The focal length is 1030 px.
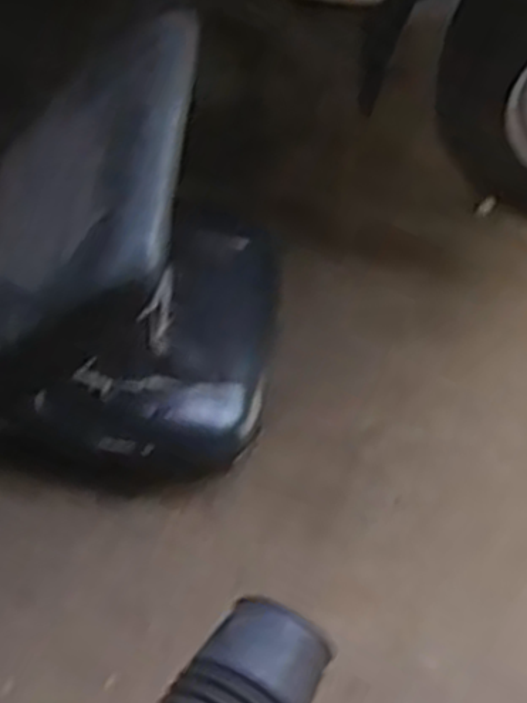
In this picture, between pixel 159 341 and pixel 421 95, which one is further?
pixel 421 95

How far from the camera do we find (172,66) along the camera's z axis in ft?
4.130

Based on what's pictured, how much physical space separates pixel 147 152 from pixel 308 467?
0.579m

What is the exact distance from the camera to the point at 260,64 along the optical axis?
181.4 cm

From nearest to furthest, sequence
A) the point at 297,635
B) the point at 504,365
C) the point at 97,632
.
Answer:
1. the point at 297,635
2. the point at 97,632
3. the point at 504,365

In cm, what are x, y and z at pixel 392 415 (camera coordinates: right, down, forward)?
(19.8, 10.3, 164.0)

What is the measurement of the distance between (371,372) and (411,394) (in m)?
0.071

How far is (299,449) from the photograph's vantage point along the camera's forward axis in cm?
157.7

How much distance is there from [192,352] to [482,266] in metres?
0.602

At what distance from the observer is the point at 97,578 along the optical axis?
56.78 inches

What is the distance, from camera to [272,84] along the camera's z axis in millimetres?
1831

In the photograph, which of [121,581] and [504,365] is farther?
[504,365]

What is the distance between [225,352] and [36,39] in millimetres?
794

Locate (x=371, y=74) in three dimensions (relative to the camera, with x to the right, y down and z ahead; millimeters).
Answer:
(142, -375, 1493)

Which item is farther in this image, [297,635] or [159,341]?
[159,341]

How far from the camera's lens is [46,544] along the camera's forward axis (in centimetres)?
143.7

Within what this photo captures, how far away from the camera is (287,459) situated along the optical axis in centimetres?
156.6

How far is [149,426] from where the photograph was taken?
1492 mm

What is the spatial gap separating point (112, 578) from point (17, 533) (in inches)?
6.03

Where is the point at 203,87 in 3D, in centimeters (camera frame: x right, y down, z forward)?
(-10.6, -44.4, 180.6)

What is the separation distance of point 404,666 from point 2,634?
0.571 meters

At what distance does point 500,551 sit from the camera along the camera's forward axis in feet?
5.110

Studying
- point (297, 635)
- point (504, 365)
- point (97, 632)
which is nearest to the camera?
point (297, 635)
